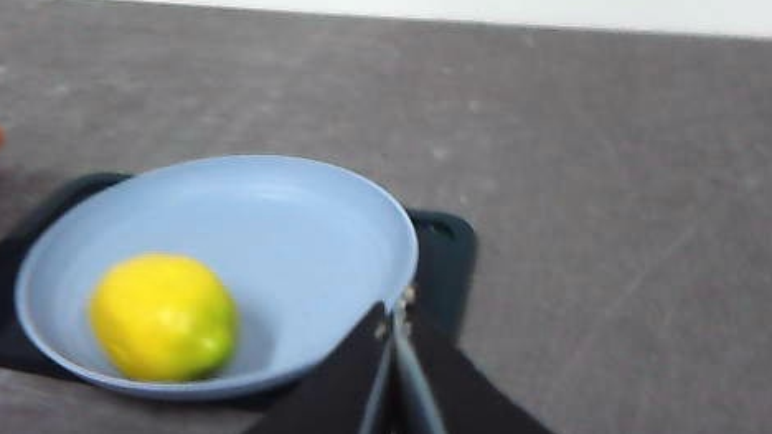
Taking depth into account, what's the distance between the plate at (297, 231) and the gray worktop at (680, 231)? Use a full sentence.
Going straight from the plate to the gray worktop covers 22.8 centimetres.
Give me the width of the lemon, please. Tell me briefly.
Measured across, the lemon comes to 6.2 centimetres.
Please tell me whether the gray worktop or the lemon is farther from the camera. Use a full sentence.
Comparing the gray worktop with the lemon, the object at greater depth is the gray worktop.
